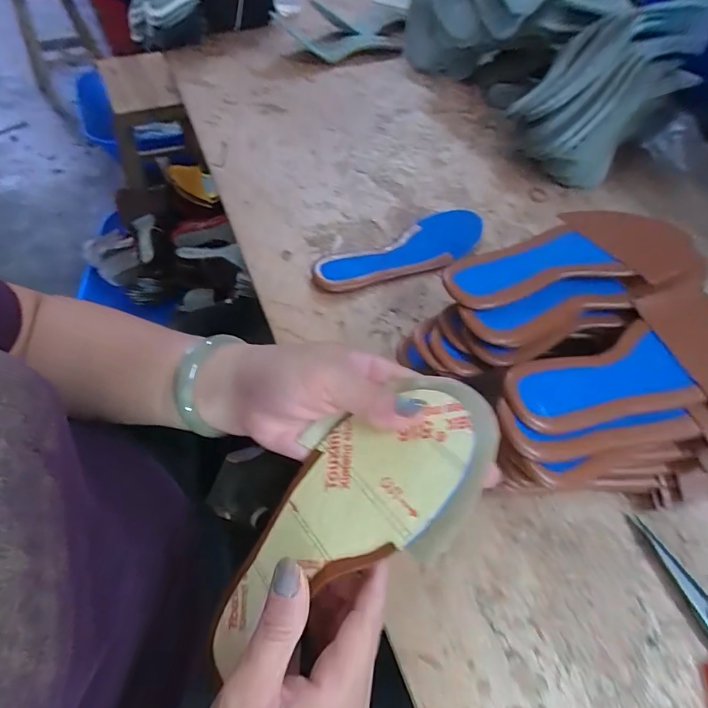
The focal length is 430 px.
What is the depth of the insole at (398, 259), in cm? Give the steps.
Endpoints: (318, 288), (483, 222)
Actual span: about 20.1 cm
Span in pixels = sqrt((483 - 318)^2 + (288 - 222)^2) = 178 px
Depth = focal length * actual span / span in pixels = 430 * 20.1 / 178 = 48.6 cm
